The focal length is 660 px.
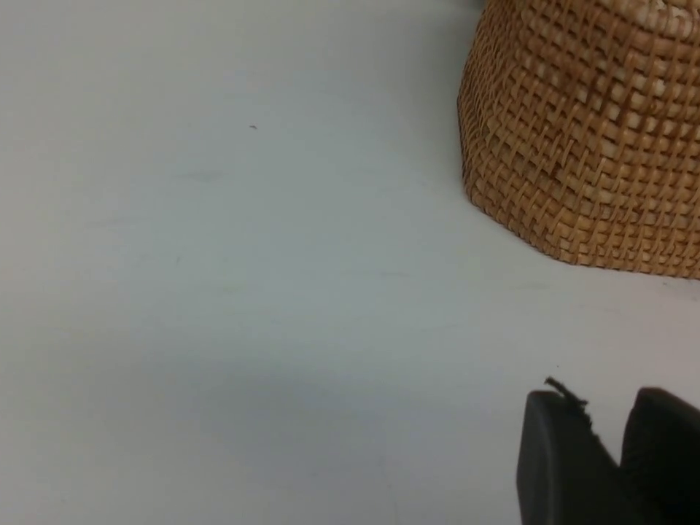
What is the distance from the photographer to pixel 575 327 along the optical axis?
0.896 feet

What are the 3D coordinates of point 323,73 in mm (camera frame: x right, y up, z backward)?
(-16, 112, -393)

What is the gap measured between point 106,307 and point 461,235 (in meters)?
0.157

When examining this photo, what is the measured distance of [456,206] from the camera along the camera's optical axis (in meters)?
0.319

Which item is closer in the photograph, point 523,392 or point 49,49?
point 523,392

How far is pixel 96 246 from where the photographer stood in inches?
10.39

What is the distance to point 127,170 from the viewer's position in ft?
0.986

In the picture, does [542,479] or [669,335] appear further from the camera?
[669,335]

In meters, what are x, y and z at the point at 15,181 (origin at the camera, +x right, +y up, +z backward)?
(-0.144, 0.035, -0.284)

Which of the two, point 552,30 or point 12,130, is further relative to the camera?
point 12,130

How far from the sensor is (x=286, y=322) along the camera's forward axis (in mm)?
251

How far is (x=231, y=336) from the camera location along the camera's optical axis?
0.794ft

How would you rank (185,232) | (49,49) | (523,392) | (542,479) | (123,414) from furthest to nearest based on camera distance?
(49,49) → (185,232) → (523,392) → (123,414) → (542,479)

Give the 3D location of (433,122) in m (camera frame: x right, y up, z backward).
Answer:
(0.047, 0.078, -0.371)

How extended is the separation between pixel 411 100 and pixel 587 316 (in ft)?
0.559

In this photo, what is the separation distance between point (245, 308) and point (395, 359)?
6.1 centimetres

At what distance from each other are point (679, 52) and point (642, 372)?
0.120 metres

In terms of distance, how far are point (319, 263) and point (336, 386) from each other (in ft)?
0.204

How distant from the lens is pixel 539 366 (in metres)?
0.255

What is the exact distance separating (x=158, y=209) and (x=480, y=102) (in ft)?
0.527

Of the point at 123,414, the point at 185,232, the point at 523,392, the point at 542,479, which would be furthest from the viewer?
the point at 185,232

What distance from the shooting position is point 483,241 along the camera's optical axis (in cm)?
30.3

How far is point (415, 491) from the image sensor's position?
0.686 feet
